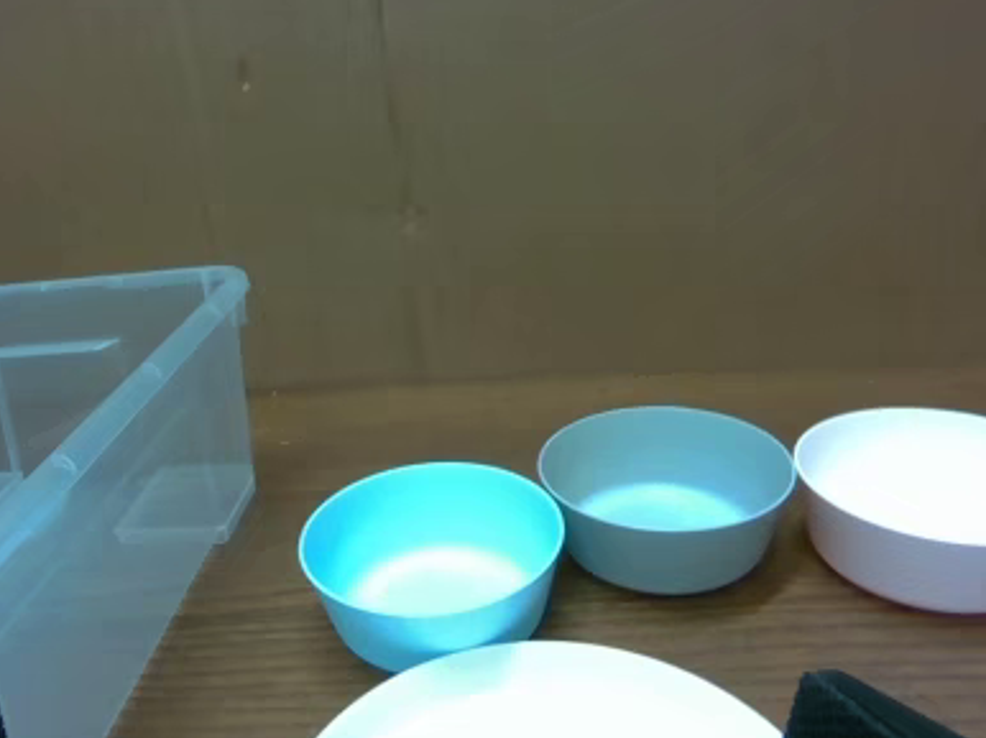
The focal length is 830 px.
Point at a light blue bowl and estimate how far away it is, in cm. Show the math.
Location: (430, 545)
Opposite edges: (320, 589), (563, 527)
Size in the image = √((563 - 320)² + (589 - 527)²) = 251 px
Physical size ≈ 11.9 cm
Distance = focal length · physical size / size in the image = 830 · 11.9 / 251 = 39.4 cm
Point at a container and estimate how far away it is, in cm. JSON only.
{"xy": [959, 506], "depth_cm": 40.3}
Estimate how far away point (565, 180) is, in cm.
55.5
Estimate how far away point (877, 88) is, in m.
0.500
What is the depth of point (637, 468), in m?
0.476
